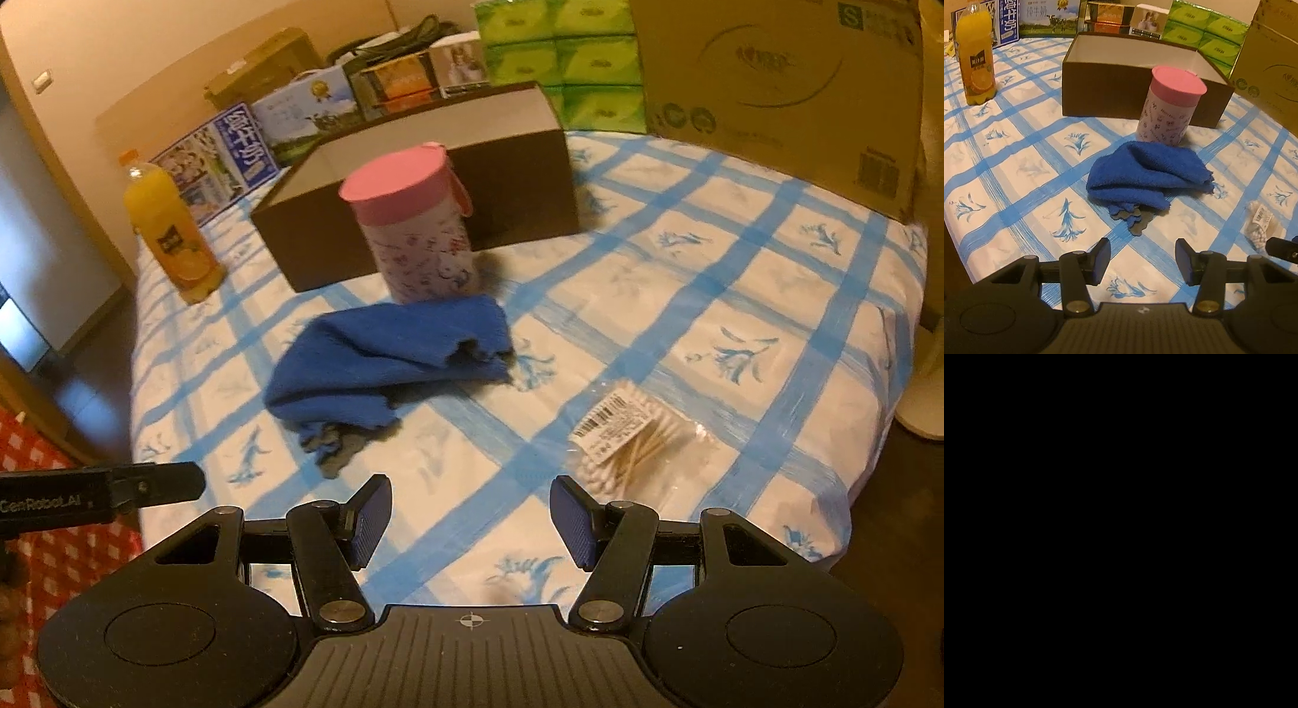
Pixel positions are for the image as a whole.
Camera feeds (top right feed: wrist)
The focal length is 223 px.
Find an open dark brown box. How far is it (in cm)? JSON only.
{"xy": [1125, 87], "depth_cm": 37.3}
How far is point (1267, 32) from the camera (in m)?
0.461
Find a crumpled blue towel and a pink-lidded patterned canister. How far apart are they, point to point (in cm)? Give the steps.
Crumpled blue towel: at (1149, 176), depth ≈ 30.7 cm
Pink-lidded patterned canister: at (1170, 110), depth ≈ 32.5 cm
Offset across the image ≈ 10.8 cm
Depth offset = 32.5 − 30.7 = 1.8 cm
Distance = √(offset across the image² + depth offset²) = √(10.8² + 1.8²) = 10.9 cm
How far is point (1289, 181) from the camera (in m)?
0.432
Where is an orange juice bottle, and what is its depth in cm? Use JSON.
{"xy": [974, 60], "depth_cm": 30.8}
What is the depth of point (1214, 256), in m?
0.102
